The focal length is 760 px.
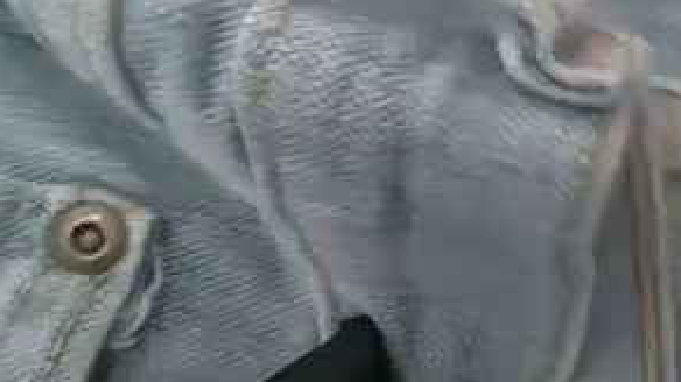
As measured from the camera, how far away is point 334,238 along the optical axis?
0.106m

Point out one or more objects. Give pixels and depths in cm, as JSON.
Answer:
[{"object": "metal rivet", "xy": [87, 238], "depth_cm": 11.9}]

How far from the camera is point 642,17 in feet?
0.347

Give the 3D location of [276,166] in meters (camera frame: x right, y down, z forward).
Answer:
(-0.008, -0.003, 0.103)

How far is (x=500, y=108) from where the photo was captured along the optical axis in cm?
9.4

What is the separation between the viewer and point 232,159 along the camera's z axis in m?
0.107

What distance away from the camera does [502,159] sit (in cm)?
9.4

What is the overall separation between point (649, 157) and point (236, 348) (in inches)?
2.58

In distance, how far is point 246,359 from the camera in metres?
0.113

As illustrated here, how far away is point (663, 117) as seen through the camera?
0.332 ft

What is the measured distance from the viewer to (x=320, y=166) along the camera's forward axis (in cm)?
10.2

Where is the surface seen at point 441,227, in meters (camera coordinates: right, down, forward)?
(0.014, 0.005, 0.100)

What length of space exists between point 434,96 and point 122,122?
4.9 cm

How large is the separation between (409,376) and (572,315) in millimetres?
25

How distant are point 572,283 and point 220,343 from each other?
0.052 meters
